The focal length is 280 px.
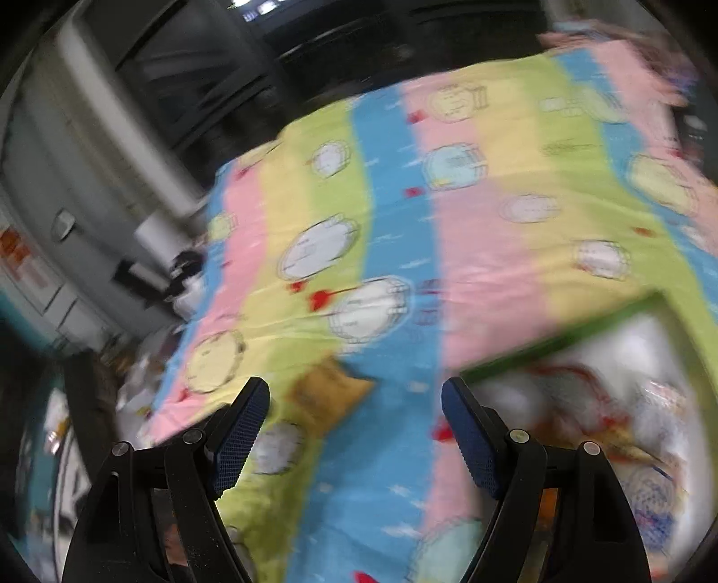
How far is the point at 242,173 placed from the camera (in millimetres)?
592

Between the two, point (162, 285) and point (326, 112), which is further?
point (162, 285)

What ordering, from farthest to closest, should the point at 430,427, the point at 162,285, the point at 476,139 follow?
the point at 162,285, the point at 476,139, the point at 430,427

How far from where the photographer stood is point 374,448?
0.774 ft

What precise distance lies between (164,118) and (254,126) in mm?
497

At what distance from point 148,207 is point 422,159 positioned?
1.32 meters

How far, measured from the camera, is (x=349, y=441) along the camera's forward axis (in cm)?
25.2

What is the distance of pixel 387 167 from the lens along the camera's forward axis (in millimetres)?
482

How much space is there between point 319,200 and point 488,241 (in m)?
0.36

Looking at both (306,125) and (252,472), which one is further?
(306,125)

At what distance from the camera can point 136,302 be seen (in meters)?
1.55

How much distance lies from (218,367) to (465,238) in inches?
17.07

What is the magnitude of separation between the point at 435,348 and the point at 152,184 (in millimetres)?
1515

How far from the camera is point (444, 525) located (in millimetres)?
161

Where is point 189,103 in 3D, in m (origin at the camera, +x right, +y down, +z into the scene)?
(-0.771, -0.938, 0.838)

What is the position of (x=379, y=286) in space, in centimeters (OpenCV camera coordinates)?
(3.0, -2.8, 37.1)

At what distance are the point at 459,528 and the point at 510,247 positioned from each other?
1.018ft

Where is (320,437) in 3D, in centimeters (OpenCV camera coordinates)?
(-3.9, 13.7, 26.9)

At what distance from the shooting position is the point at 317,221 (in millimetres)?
556

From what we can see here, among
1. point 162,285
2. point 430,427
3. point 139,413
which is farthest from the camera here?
point 162,285

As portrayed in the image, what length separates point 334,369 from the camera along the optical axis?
287 millimetres

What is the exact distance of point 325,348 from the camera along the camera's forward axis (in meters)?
0.34

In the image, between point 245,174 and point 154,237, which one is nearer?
point 245,174
